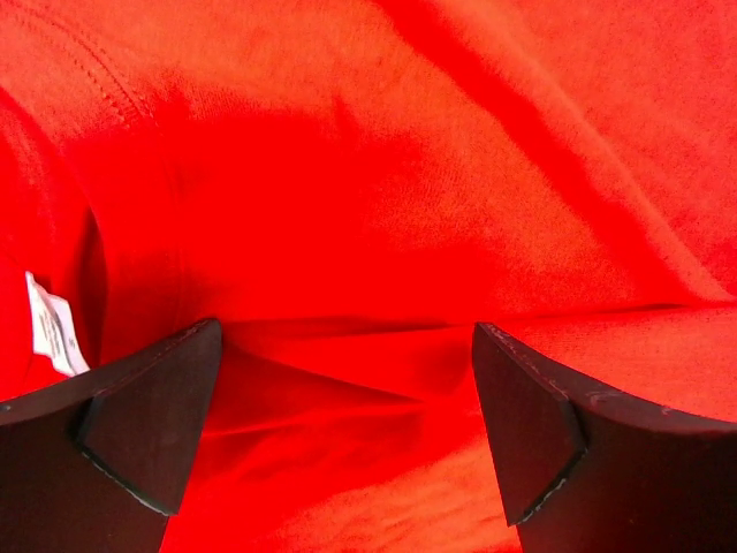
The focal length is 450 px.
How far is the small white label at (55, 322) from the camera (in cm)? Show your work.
Real span ≈ 1.3 cm
Opposite edges: (32, 330), (71, 317)
Apparent span = √((71 − 32)² + (330 − 317)²) = 41 px
Depth = focal length × real span / apparent span = 450 × 1.3 / 41 = 14.3 cm
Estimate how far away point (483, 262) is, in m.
0.16
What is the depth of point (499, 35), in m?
0.14
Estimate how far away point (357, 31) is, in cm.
13.6
